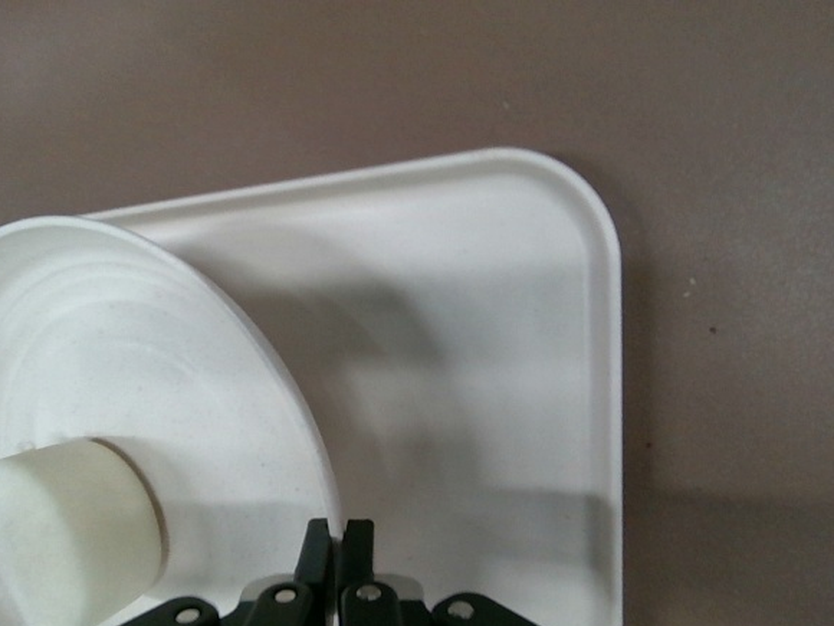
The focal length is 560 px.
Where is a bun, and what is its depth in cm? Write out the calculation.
Position in the image: (74, 531)
Edge pixels: (36, 450), (114, 613)
Span in the image = √((114 - 36)² + (613 - 450)²) = 181 px
Physical span ≈ 6.0 cm
Depth = focal length × physical span / span in the image = 560 × 6.0 / 181 = 18.6 cm
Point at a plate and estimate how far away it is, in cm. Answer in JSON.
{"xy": [128, 359], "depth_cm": 19.1}
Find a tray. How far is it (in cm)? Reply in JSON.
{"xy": [489, 359], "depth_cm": 17.2}
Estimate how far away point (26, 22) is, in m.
0.248
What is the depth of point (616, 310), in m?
0.151
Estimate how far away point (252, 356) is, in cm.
16.9
